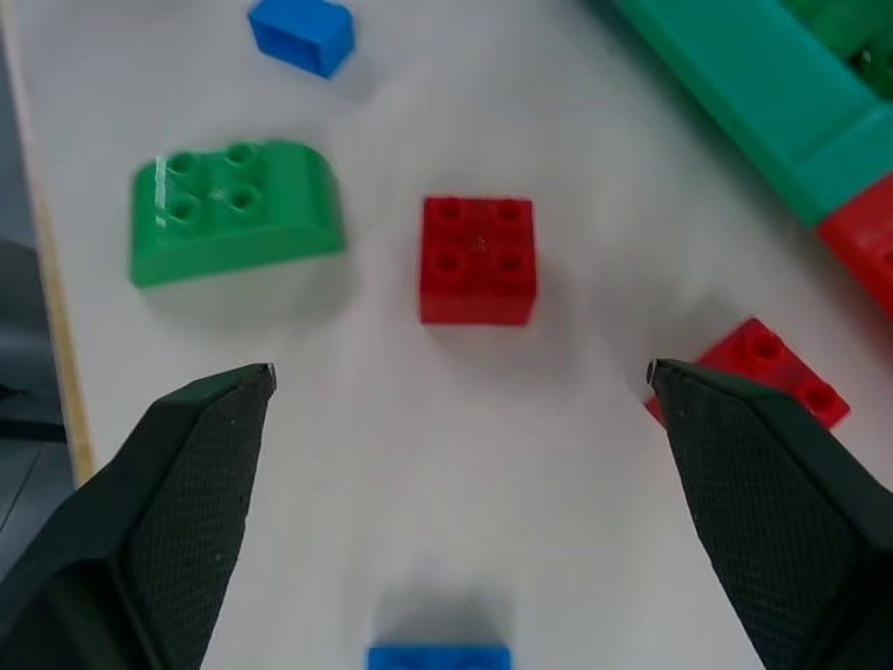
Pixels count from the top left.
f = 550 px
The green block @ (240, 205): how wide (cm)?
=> around 3.5 centimeters
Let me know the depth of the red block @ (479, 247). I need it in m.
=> around 0.151 meters
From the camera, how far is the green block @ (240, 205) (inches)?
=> around 6.2 inches
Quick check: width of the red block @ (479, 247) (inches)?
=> around 1.2 inches
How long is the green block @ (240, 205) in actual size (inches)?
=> around 2.4 inches
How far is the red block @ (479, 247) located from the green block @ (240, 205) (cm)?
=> around 6.9 centimeters
